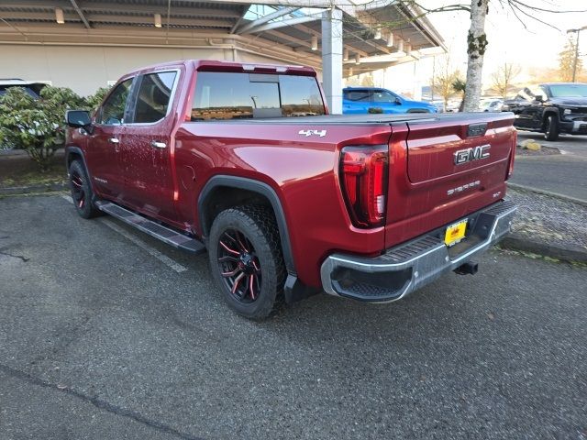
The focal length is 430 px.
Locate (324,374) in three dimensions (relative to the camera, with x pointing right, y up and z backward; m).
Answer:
(0.19, -0.94, -2.60)

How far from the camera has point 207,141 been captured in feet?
10.3

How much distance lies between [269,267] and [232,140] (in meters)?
0.91

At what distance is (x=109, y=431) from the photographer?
7.06ft

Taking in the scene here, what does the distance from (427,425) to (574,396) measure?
0.89 meters

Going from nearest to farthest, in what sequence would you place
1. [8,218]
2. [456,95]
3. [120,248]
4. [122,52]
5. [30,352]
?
[30,352] < [120,248] < [8,218] < [122,52] < [456,95]

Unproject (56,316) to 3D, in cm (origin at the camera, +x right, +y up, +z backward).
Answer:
(-182, -74, -328)

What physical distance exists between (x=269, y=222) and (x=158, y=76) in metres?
1.99

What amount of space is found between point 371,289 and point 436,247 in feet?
1.55

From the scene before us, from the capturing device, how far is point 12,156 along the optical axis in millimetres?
10039

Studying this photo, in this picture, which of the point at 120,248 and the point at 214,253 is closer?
the point at 214,253

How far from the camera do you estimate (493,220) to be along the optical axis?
3049 millimetres

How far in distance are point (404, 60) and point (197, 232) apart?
28572 mm

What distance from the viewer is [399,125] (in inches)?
89.9

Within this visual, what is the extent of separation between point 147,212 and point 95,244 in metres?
1.05

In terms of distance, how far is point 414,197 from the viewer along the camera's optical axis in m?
2.45

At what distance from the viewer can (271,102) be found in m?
4.17

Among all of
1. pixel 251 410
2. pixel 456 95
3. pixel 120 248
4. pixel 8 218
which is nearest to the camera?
pixel 251 410

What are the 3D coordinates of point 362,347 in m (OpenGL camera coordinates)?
(0.47, -0.86, -2.87)

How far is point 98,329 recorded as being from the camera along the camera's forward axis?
309cm

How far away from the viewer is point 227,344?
9.54 ft

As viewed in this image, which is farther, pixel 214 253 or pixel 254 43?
pixel 254 43

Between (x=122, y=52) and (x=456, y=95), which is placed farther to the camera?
(x=456, y=95)
